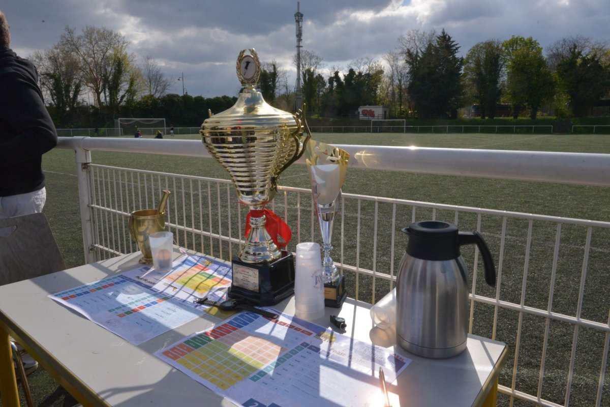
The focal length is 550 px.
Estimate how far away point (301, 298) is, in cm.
131.9
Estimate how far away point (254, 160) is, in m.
1.38
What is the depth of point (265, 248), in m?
1.45
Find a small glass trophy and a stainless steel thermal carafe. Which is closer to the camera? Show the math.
Small glass trophy: pixel (326, 209), depth ≈ 135.1 cm
Stainless steel thermal carafe: pixel (436, 288), depth ≈ 109.3 cm
Comparison: 109.3 < 135.1
Closer: stainless steel thermal carafe
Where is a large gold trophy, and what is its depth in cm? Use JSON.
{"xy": [256, 180], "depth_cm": 142.2}
